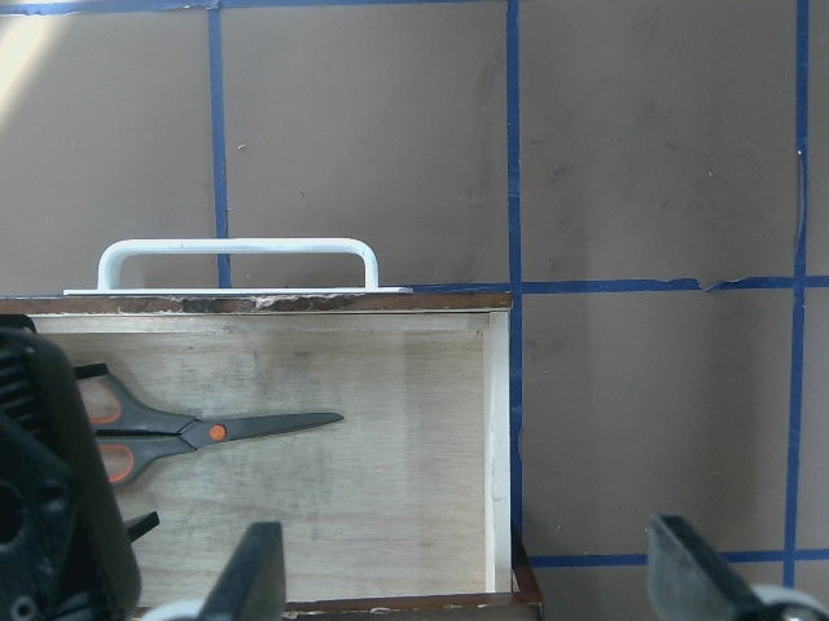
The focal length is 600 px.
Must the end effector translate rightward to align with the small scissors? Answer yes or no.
no

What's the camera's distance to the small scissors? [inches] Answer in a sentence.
The small scissors sits about 14.9 inches away.

